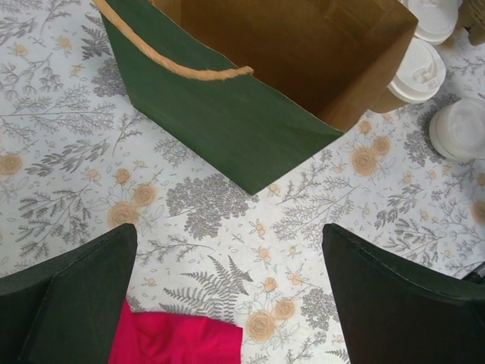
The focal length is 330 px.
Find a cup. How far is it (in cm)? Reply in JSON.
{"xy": [464, 128], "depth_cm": 49.9}
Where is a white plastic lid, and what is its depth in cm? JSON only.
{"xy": [420, 76], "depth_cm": 42.7}
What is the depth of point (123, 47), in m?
0.290
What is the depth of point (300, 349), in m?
0.447
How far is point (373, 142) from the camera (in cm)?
51.3
